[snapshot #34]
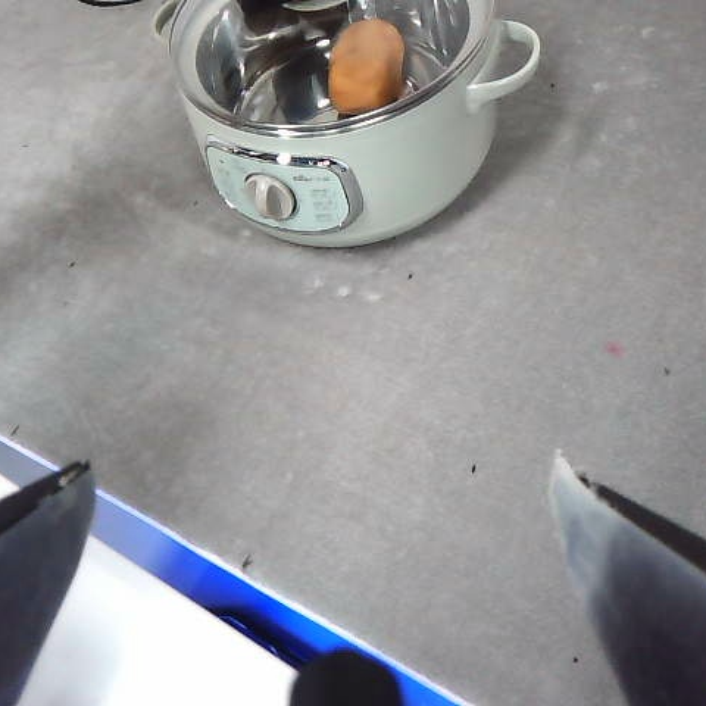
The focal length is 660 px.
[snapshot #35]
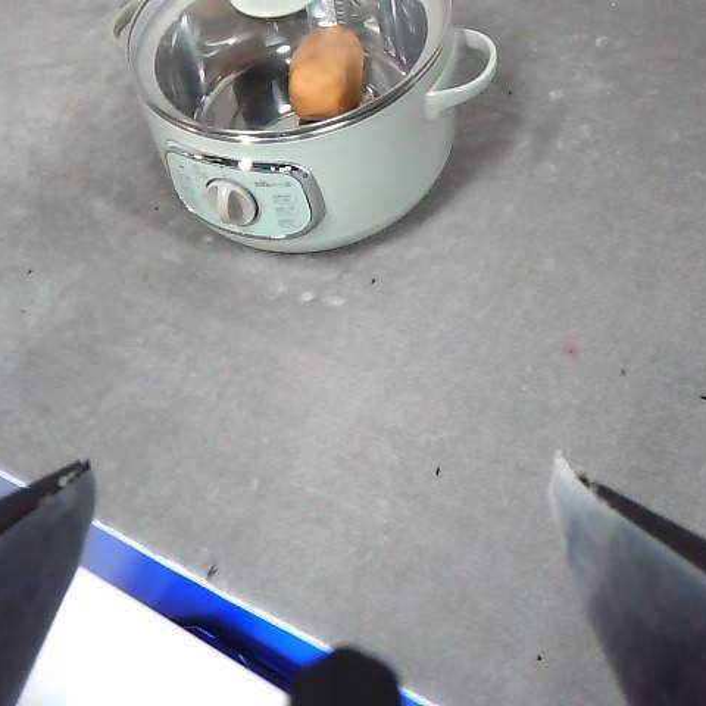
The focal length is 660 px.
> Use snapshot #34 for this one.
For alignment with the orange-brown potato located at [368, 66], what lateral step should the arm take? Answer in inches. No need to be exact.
right 1
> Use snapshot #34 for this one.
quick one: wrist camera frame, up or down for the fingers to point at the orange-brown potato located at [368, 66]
up
